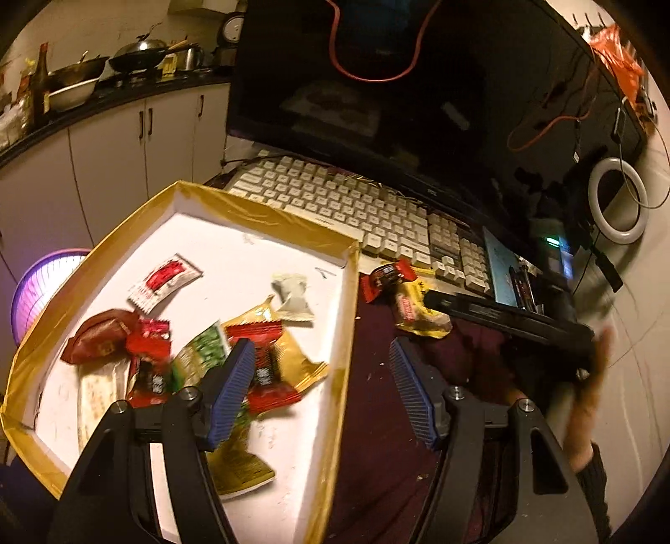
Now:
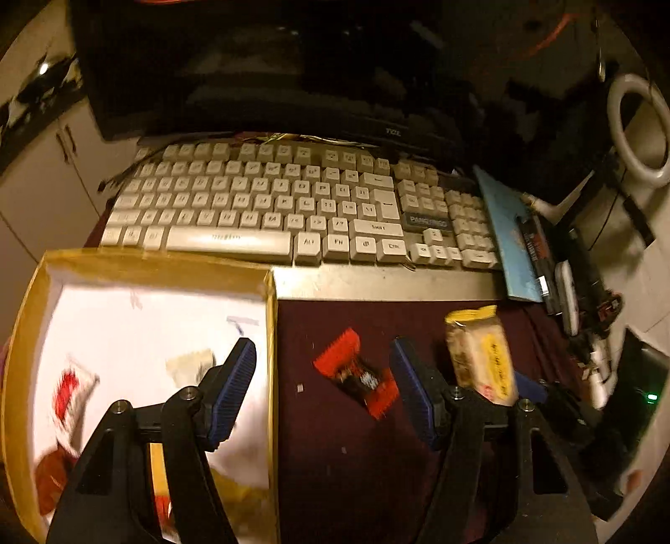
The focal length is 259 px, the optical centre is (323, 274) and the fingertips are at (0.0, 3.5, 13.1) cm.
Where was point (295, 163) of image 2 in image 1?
[369, 195]
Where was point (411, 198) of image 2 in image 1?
[437, 236]
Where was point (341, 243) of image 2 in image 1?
[393, 246]
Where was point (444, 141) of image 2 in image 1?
[465, 205]
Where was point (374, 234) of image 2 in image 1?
[412, 247]
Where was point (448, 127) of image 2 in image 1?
[469, 196]
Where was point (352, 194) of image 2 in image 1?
[401, 223]
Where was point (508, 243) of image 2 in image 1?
[500, 281]
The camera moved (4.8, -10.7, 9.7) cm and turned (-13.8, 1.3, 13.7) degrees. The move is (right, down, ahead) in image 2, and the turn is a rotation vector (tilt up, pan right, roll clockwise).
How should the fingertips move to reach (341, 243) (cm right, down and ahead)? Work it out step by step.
Match in image 1: (393, 246)
Lens distortion: small
With the camera's turn undone = (393, 246) rotated by (13.8, -1.3, -13.7) degrees = (374, 164)
Parallax in y = 164 - 243 = -79 px
Pixels from centre = 164 - 274 = -110 px
Depth = (focal length * move down - pixels from centre * move ahead) / parallax = (259 * (-10.7) - (-110) * 9.7) / (-79) = (-2771.3 - (-1067)) / (-79) = -1704.3 / (-79) = 21.6 cm
Right of the camera = (x - centre x) * depth / focal length = (341 - 323) * 21.6 / 259 = 1.5 cm
Down from the camera = (y - centre y) * depth / focal length = (243 - 274) * 21.6 / 259 = -2.6 cm
From the fingertips = (right, down, depth) - fingertips = (1.5, -2.6, 21.6) - (0.0, 3.5, 13.1) = (1.5, -6.1, 8.5) cm
Between the fingers? no
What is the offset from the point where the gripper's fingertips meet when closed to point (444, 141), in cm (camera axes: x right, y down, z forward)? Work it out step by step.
Match in image 1: (465, 205)
Lens distortion: large, but it mostly cancels out here
With the camera's turn undone = (465, 205) rotated by (13.8, -1.3, -13.7) degrees = (443, 98)
Parallax in y = 98 - 141 = -43 px
Pixels from centre = 98 - 274 = -176 px
Depth = (focal length * move down - pixels from centre * move ahead) / parallax = (259 * (-10.7) - (-176) * 9.7) / (-43) = (-2771.3 - (-1707.2)) / (-43) = -1064.1 / (-43) = 24.7 cm
Right of the camera ≈ 14.1 cm
Down from the camera ≈ -15.4 cm
From the fingertips = (right, down, depth) - fingertips = (14.1, -15.4, 24.7) - (0.0, 3.5, 13.1) = (14.1, -18.9, 11.6) cm
Between the fingers? no
